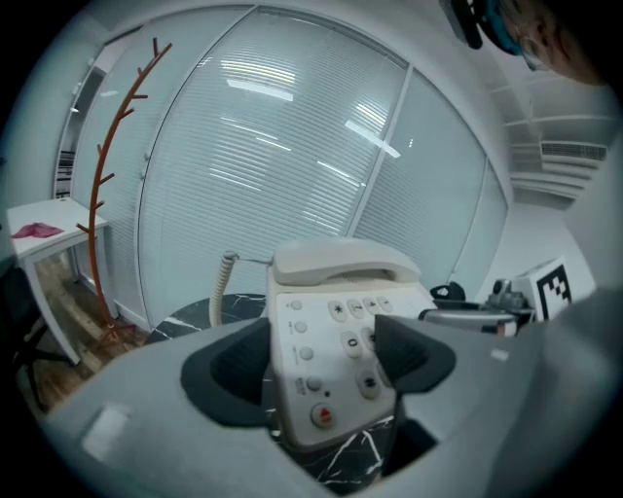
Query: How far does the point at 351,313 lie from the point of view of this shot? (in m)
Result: 0.103 m
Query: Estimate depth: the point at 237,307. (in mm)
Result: 581 mm
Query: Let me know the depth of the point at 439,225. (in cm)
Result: 90.0 cm
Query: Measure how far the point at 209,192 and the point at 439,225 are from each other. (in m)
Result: 1.464 m
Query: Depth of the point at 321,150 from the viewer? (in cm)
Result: 62.7 cm
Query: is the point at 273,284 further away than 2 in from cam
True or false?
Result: true
